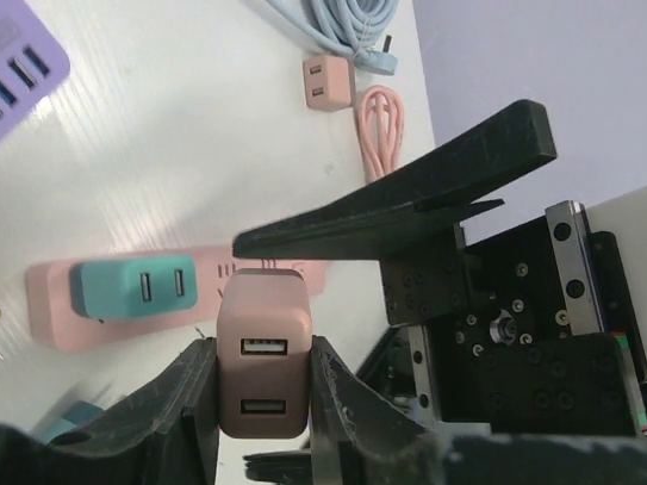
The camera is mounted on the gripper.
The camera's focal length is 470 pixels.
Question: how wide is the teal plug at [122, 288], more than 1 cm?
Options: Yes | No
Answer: Yes

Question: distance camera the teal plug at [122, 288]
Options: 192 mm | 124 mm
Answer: 192 mm

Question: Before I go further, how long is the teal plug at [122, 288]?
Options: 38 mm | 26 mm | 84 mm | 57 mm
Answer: 57 mm

